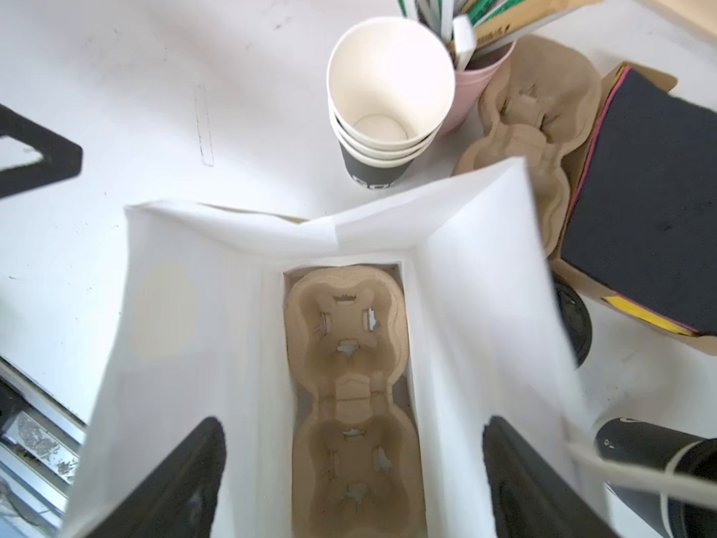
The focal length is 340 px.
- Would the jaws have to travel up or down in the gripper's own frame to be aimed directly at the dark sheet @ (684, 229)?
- down
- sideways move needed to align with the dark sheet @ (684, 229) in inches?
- right by 12.2 inches
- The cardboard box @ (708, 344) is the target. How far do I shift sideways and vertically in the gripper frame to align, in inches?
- right by 13.4 inches; down by 5.4 inches
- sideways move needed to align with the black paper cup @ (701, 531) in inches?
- right by 8.7 inches
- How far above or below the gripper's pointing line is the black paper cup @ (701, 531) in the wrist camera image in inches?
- down by 6.4 inches
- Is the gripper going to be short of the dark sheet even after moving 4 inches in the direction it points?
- yep
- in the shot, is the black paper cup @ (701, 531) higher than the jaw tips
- nope
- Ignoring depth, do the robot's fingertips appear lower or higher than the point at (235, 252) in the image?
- lower
